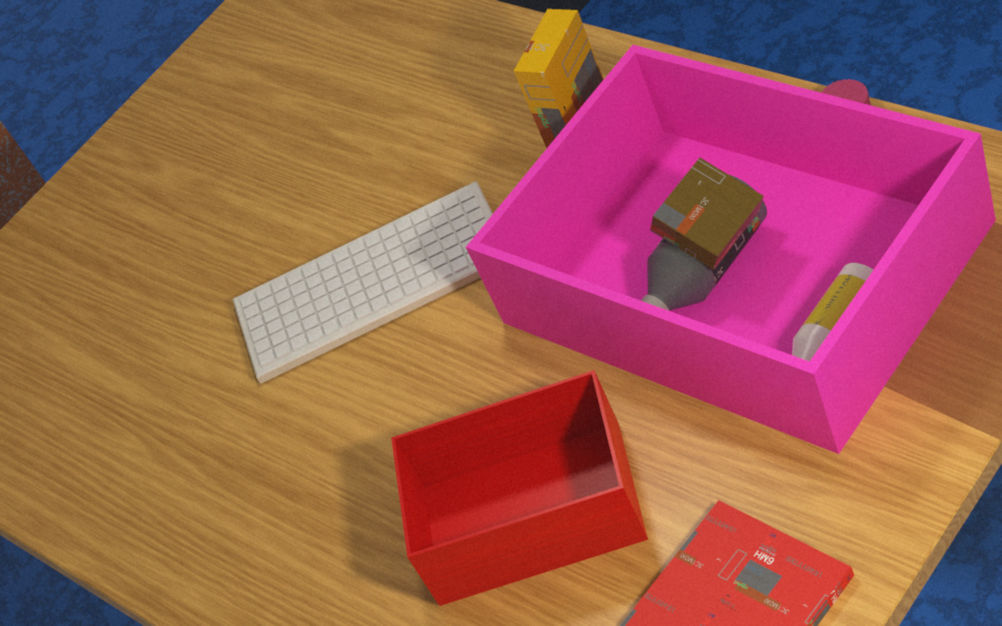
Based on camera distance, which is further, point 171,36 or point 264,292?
point 171,36

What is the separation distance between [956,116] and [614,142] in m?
1.192

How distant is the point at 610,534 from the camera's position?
1.605m

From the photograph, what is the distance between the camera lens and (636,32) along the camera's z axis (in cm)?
328.3

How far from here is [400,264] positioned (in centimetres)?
192.8

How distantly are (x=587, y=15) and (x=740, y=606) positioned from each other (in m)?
2.003

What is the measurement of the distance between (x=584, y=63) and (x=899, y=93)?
1222 mm

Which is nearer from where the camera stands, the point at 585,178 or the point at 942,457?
the point at 942,457

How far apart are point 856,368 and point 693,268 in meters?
0.212

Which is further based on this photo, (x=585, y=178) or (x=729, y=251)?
(x=585, y=178)

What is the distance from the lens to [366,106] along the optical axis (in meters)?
2.147

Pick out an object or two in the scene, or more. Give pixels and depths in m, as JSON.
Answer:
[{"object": "keyboard", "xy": [362, 283], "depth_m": 1.932}]

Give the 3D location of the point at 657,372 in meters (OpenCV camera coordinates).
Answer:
(0.150, 0.057, 1.714)

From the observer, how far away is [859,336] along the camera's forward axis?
1573mm

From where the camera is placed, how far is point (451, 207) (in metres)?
1.961

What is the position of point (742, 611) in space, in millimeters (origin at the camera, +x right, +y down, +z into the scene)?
(206, 254, 1525)

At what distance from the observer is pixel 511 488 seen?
5.586 feet

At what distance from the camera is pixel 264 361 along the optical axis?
1.899 metres
